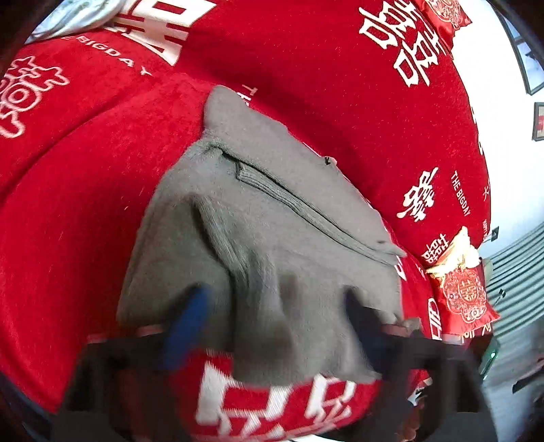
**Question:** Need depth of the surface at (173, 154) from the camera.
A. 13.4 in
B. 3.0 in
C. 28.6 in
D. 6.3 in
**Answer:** D

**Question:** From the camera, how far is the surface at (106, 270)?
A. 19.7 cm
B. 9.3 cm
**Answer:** B

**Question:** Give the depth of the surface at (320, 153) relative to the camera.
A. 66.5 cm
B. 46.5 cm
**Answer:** B

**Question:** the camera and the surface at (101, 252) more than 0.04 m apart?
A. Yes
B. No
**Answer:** A

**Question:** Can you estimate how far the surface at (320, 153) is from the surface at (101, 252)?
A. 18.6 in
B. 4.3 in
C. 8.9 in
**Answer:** A

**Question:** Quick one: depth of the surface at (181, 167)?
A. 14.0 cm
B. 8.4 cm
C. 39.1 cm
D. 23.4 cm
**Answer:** A

